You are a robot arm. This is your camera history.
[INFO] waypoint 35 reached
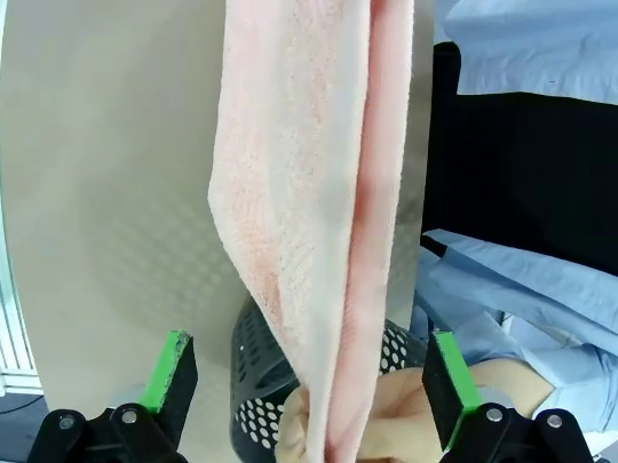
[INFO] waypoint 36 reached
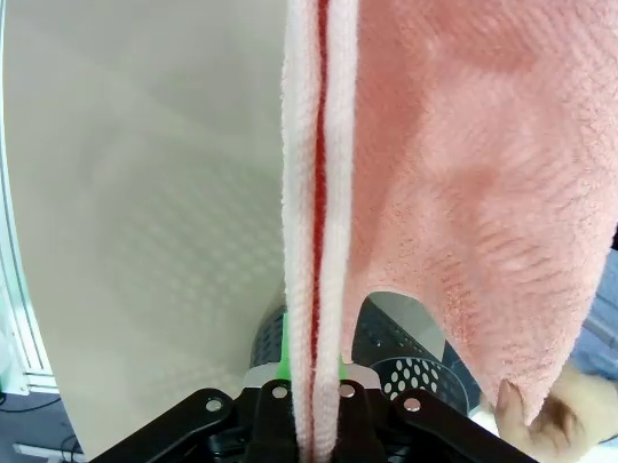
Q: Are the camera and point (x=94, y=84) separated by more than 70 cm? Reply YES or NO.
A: NO
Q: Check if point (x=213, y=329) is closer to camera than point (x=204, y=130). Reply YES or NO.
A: NO
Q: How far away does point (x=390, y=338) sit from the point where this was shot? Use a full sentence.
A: Relative to the camera, point (x=390, y=338) sits at a depth of 37.1 cm.
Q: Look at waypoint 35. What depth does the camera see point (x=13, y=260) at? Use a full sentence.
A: Point (x=13, y=260) lies at roughly 45.4 cm from the camera.
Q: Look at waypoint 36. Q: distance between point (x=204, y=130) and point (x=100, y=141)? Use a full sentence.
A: The 3D distance between point (x=204, y=130) and point (x=100, y=141) comes to 12.5 cm.
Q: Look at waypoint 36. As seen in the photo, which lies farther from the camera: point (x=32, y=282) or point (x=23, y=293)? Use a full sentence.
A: Of point (x=32, y=282) and point (x=23, y=293), the more distant from the viewpoint is point (x=23, y=293).
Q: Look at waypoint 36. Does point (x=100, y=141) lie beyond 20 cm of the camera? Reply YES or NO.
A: YES
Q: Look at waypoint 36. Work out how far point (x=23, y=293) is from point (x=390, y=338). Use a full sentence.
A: Point (x=23, y=293) and point (x=390, y=338) sit about 62.5 cm from each other.
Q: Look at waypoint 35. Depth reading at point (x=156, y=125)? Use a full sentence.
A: Relative to the camera, point (x=156, y=125) sits at a depth of 47.1 cm.
